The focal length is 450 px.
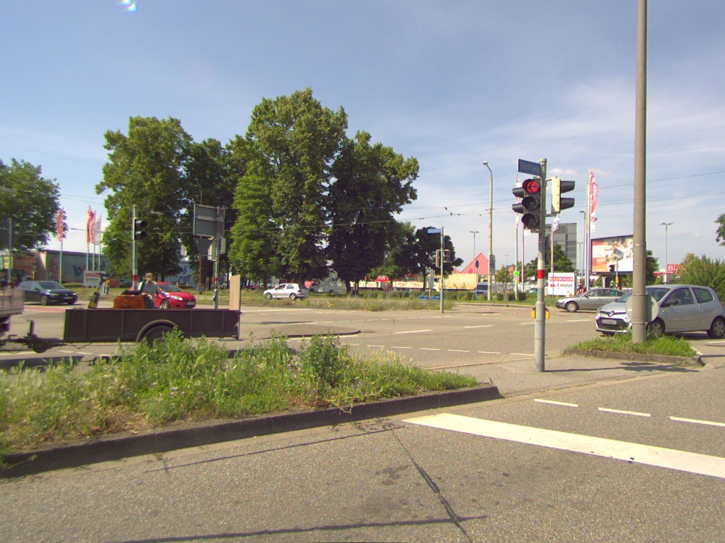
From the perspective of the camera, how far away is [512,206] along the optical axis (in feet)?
25.1

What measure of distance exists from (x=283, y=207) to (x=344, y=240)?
25.8 feet

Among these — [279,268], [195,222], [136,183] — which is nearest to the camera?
[195,222]

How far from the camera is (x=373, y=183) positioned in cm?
5038

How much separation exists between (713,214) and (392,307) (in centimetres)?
3338

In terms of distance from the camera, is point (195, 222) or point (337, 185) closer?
point (195, 222)

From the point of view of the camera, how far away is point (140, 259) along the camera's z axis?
60.6 m

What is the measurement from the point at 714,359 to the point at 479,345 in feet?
14.6

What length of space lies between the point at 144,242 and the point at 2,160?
3525 centimetres

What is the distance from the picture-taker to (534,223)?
7138 mm

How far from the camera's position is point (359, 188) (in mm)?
51653

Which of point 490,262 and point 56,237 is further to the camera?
point 56,237

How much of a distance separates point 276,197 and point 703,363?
41.5 m

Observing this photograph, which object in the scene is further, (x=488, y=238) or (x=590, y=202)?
(x=590, y=202)

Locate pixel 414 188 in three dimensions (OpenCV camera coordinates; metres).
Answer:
(6.23, -9.60, 53.65)

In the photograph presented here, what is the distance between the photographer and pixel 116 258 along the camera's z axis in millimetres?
63935

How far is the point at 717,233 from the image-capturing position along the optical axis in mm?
39919

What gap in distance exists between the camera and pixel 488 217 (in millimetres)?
37170

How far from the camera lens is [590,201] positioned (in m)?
40.7

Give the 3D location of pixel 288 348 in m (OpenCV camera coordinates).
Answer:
(-1.65, 1.64, 9.88)

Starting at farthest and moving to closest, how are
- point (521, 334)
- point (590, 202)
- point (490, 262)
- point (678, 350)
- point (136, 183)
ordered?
point (136, 183) > point (590, 202) > point (490, 262) > point (521, 334) > point (678, 350)

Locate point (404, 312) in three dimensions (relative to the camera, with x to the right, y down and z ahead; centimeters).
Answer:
(196, 184, 2095)

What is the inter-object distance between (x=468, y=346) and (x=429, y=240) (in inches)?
1754
